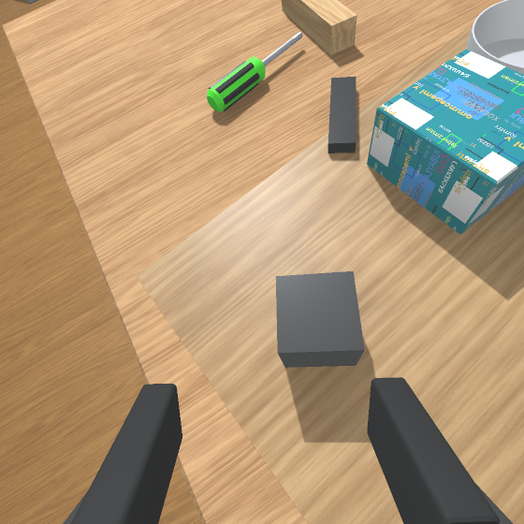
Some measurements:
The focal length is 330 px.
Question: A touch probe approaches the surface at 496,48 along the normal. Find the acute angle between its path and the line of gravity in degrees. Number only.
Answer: 0

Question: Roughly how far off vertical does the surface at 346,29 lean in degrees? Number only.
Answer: 0

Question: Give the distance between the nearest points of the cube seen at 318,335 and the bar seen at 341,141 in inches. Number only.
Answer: 4.0

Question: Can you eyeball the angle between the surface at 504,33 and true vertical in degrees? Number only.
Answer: 18

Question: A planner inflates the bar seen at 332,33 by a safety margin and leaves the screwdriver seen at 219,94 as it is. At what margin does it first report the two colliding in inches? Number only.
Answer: 0.5

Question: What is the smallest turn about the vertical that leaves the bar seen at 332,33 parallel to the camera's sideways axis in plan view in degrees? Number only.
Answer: 65

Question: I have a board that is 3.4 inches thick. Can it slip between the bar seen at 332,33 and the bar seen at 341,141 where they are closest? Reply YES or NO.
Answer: NO

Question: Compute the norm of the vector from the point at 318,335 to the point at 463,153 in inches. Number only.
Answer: 4.1

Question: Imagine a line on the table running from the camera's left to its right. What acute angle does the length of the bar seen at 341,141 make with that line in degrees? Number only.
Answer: 83

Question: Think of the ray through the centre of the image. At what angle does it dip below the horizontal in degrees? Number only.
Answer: 61

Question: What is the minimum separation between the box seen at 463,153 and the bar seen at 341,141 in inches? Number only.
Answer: 0.5

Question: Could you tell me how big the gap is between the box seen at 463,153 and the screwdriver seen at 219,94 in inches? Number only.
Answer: 4.4

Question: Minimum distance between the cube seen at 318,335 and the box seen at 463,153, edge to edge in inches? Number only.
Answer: 2.7

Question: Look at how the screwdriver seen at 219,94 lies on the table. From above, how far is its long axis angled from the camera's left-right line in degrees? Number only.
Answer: 45

